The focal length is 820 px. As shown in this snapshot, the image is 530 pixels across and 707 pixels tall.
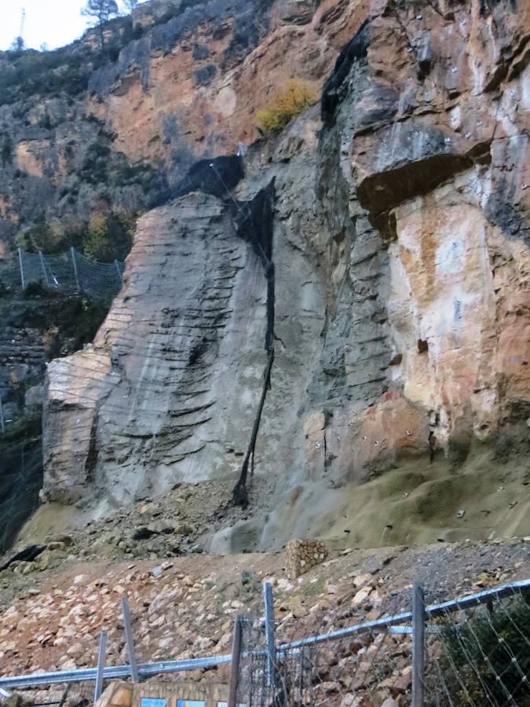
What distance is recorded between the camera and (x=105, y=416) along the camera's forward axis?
61.3 ft

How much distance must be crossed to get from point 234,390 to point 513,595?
13614mm

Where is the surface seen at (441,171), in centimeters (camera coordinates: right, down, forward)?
(254, -261, 1177)

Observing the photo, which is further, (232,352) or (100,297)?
(100,297)

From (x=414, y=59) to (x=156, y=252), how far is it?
931 centimetres

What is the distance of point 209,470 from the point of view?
16453 millimetres

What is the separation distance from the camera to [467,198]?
11.4m

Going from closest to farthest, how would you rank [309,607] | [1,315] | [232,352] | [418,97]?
[309,607] → [418,97] → [232,352] → [1,315]

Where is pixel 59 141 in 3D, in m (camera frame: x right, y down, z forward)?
(-8.79, -9.07, 34.97)

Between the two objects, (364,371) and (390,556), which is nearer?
(390,556)

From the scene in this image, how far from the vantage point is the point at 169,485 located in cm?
1670

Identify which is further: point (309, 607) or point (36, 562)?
point (36, 562)

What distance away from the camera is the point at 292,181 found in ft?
61.4

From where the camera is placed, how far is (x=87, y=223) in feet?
105

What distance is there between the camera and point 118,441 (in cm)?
1819

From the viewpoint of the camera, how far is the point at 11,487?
2070 cm

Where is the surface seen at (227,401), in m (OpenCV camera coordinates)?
(-0.80, 1.00, 17.31)

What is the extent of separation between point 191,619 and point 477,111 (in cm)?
768

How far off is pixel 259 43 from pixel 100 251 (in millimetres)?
9296

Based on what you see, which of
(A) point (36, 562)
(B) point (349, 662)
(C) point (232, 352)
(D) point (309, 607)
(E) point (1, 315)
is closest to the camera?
(B) point (349, 662)

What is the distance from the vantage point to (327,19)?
2386cm

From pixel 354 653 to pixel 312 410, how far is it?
8780 mm

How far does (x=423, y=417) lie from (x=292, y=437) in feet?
13.3
